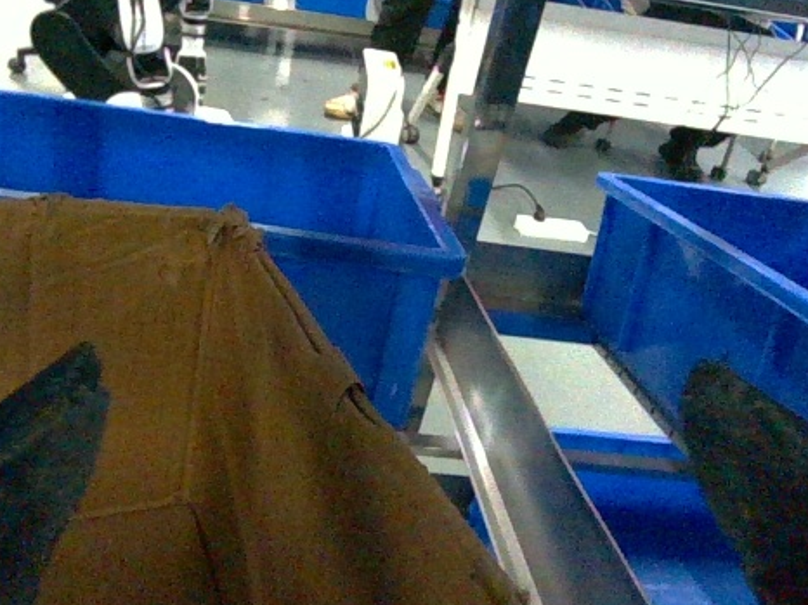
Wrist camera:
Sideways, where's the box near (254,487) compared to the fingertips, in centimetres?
Left by 4.4 cm.
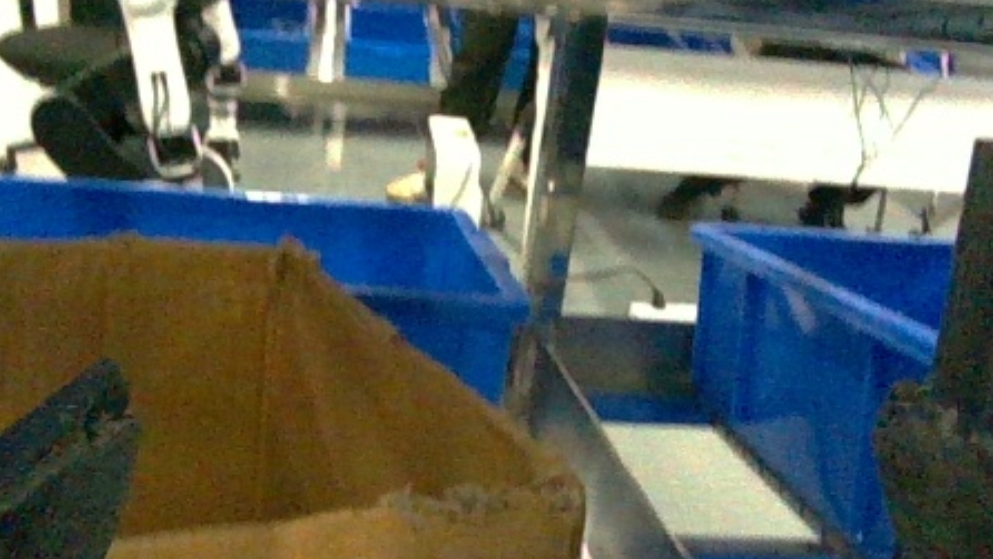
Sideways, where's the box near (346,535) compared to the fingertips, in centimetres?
Left by 2.7 cm.
